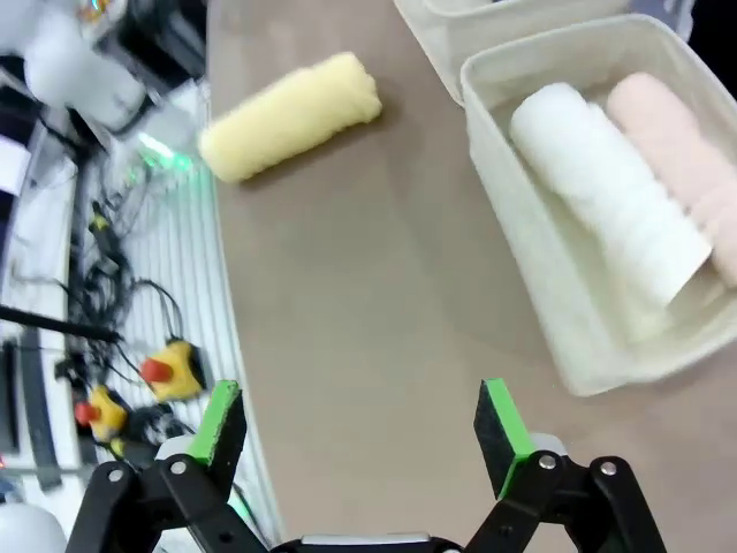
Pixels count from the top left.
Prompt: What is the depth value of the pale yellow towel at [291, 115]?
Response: 0.422m

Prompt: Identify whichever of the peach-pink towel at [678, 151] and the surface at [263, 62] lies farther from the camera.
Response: the surface at [263, 62]

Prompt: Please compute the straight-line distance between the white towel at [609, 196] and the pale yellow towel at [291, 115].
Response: 0.326m

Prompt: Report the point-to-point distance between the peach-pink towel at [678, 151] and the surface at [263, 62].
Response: 0.562m

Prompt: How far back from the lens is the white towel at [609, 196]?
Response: 0.280m

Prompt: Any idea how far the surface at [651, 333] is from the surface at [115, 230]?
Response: 0.971m

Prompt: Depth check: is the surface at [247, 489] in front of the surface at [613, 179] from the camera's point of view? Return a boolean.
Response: false

